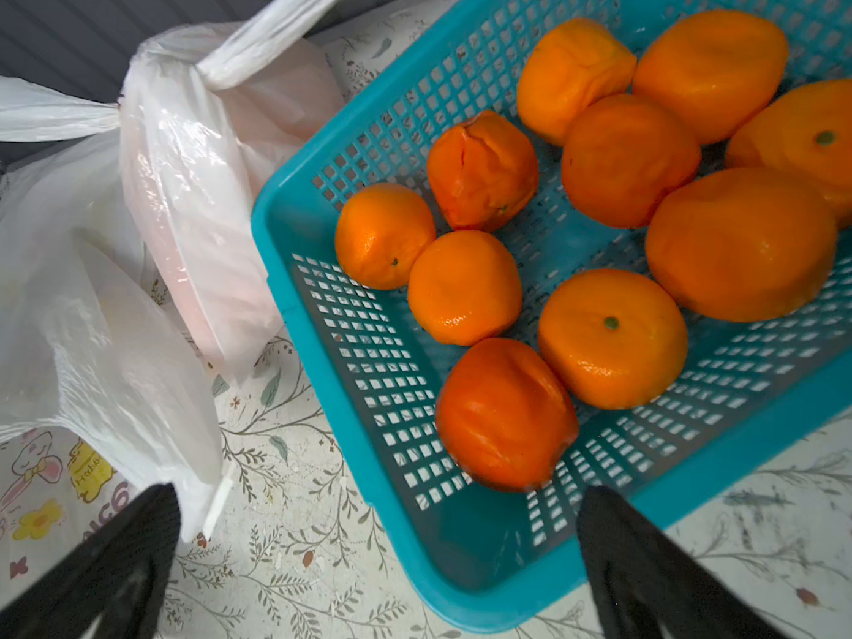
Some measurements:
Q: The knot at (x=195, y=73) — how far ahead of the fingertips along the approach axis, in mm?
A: 220
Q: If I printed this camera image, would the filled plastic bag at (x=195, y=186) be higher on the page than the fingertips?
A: yep
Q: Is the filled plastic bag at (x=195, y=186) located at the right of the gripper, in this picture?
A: nope
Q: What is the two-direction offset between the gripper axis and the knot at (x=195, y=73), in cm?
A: left 11.9 and up 7.8
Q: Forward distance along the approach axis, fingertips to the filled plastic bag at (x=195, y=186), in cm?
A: 19.7
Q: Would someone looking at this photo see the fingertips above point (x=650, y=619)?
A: yep
